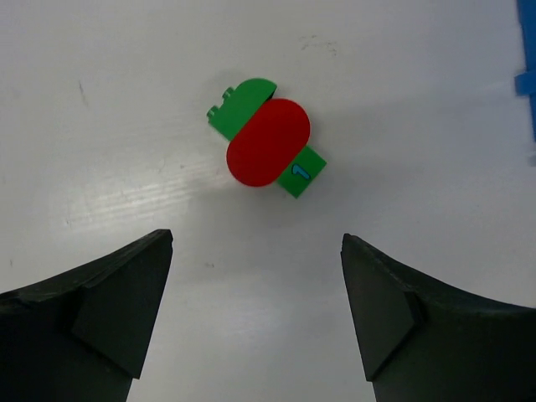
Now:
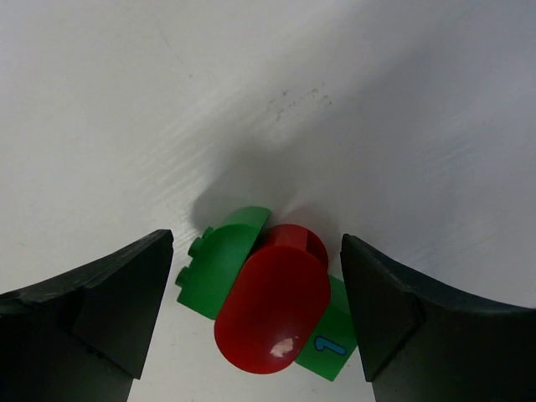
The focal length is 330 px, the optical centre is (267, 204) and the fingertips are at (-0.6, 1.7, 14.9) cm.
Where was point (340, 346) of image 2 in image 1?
[306, 172]
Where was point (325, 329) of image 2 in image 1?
[300, 159]
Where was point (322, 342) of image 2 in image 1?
[297, 169]
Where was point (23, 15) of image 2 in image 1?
out of view
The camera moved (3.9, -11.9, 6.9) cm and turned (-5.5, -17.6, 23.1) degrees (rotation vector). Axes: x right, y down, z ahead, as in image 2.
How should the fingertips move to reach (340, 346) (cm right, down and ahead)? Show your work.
Match in image 1: (306, 172)
Lens distortion: small
Without the rotation = (306, 172) rotated by (5.5, 17.6, -23.1) degrees = (390, 101)
Disparity in y = 101 - 346 = -245 px
Pixels from centre = 101 - 204 = -103 px
Depth = (focal length * move down - pixels from centre * move ahead) / disparity = (330 * (-11.9) - (-103) * 6.9) / (-245) = (-3927 - (-710.7)) / (-245) = -3216.3 / (-245) = 13.1 cm
Right of the camera = (x - centre x) * depth / focal length = (340 - 267) * 13.1 / 330 = 2.9 cm
Down from the camera = (y - centre y) * depth / focal length = (346 - 204) * 13.1 / 330 = 5.6 cm
Offset = (right, down, depth) - fingertips = (2.9, 5.6, 13.1) - (-0.6, 1.7, 14.9) = (3.5, 3.9, -1.8) cm
Between the fingers? maybe
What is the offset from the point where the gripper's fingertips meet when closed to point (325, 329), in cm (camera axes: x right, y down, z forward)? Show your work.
Match in image 1: (300, 159)
Lens distortion: small
Without the rotation = (300, 159) rotated by (5.5, 17.6, -23.1) degrees = (378, 90)
Disparity in y = 90 - 329 = -239 px
Pixels from centre = 90 - 204 = -114 px
Depth = (focal length * move down - pixels from centre * move ahead) / disparity = (330 * (-11.9) - (-114) * 6.9) / (-239) = (-3927 - (-786.6)) / (-239) = -3140.4 / (-239) = 13.1 cm
Right of the camera = (x - centre x) * depth / focal length = (325 - 267) * 13.1 / 330 = 2.3 cm
Down from the camera = (y - centre y) * depth / focal length = (329 - 204) * 13.1 / 330 = 5.0 cm
Offset = (right, down, depth) - fingertips = (2.3, 5.0, 13.1) - (-0.6, 1.7, 14.9) = (2.9, 3.3, -1.8) cm
Between the fingers? maybe
